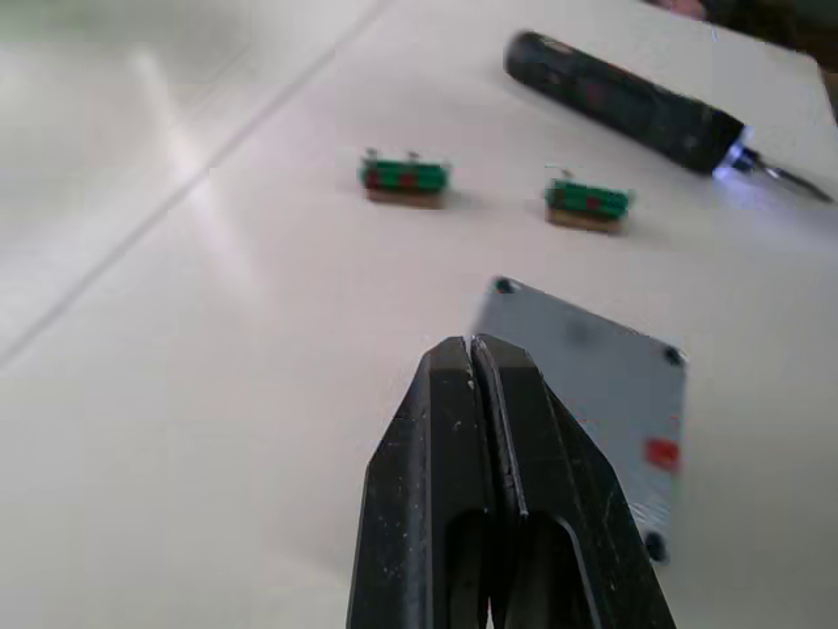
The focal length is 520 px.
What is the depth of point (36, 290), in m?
0.218
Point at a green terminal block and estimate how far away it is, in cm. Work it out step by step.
Pixel: (409, 182)
Opposite edges: (359, 173), (448, 184)
Apparent size = √((448 - 359)² + (184 - 173)²) = 90 px
Actual size ≈ 4.9 cm
Distance from the camera = focal length × actual size / apparent size = 520 × 4.9 / 90 = 28.3 cm
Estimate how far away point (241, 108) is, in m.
0.319
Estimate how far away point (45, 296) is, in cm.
21.7
